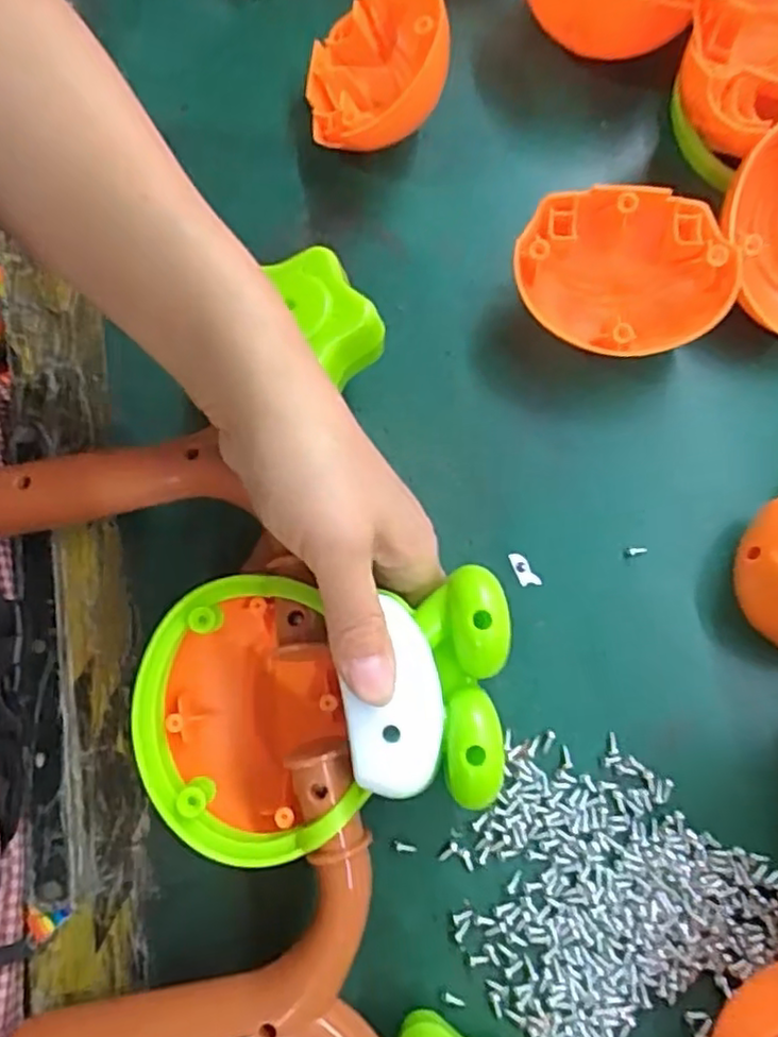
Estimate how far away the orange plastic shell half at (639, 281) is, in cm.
32.1
